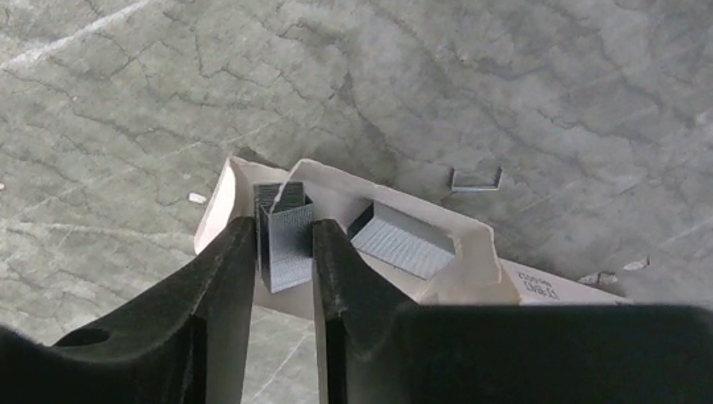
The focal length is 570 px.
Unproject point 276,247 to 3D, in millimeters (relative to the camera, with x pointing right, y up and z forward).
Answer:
(-20, -11, 139)

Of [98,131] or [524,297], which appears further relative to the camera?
[524,297]

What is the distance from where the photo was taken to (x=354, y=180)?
145 millimetres

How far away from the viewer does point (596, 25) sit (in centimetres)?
13.1

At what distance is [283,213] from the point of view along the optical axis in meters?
0.14

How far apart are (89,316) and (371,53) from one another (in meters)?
0.11

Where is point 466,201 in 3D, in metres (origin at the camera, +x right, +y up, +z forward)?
(0.029, 0.000, 0.156)

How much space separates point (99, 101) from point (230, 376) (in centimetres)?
6.9

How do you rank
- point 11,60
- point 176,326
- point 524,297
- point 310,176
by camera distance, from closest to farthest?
point 176,326 < point 11,60 < point 310,176 < point 524,297

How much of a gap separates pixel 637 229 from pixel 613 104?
0.04 metres

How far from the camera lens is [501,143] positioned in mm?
147

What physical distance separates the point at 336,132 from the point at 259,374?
0.09 meters

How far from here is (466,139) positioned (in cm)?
14.5

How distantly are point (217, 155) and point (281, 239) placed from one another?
1.02 inches

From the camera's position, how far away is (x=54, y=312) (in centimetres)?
16.0

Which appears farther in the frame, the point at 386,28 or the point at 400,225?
the point at 400,225

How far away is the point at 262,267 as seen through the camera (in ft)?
0.48

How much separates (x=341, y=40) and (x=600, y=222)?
0.303 feet

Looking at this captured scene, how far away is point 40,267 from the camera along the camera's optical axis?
150mm

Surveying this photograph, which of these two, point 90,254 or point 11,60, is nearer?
point 11,60

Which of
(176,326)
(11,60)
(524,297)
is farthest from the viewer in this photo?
(524,297)

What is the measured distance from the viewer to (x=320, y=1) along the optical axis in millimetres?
119

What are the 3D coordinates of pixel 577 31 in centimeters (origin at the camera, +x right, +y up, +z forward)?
(5.0, 3.9, 13.2)
